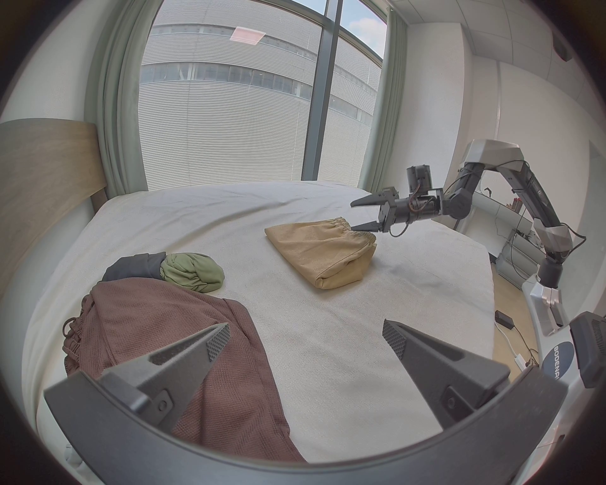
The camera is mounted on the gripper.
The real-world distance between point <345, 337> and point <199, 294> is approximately twenty-six centimetres.
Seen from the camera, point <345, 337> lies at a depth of twenty-four centimetres.
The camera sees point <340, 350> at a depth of twenty-two centimetres.
